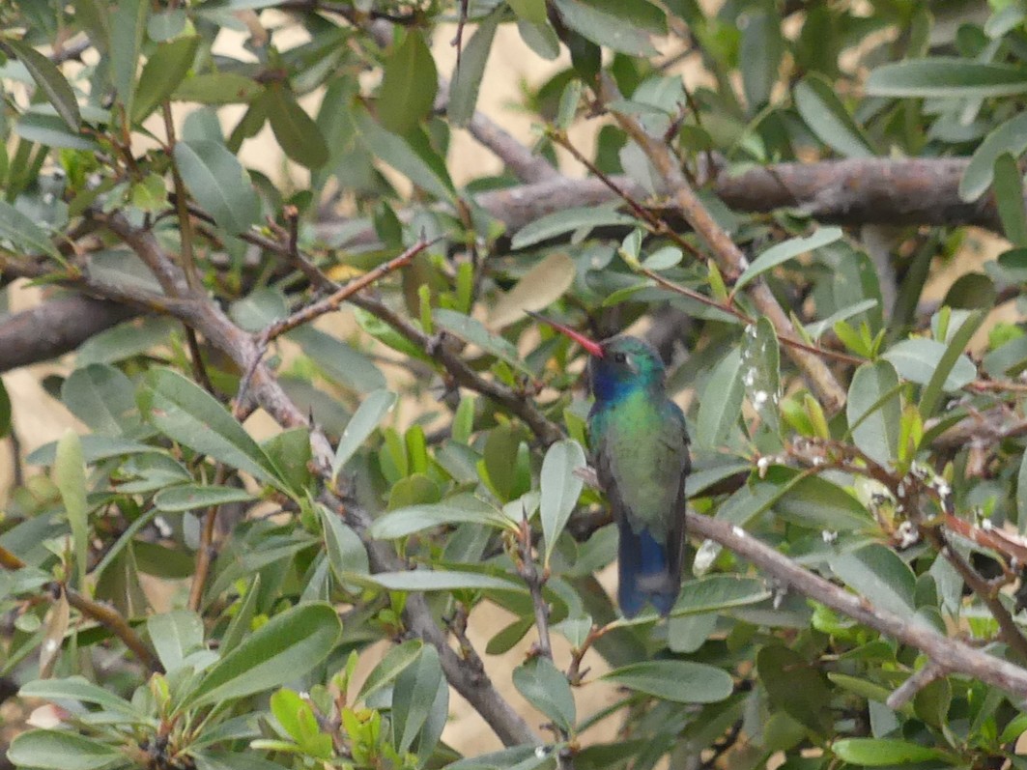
Estimate how far from the lens the thick branch near (811, 195) is.
A) 34.8 cm
B) 69.2 cm
Answer: B)
How far off is the hummingbird near (637, 463) from the spot at pixel (832, 456)?
A) 19.9 cm
B) 31.6 cm
C) 50.0 cm
D) 12.6 cm
Answer: D)
The hummingbird near (637, 463): less than 28 cm from camera?
A) Yes
B) No
Answer: B)
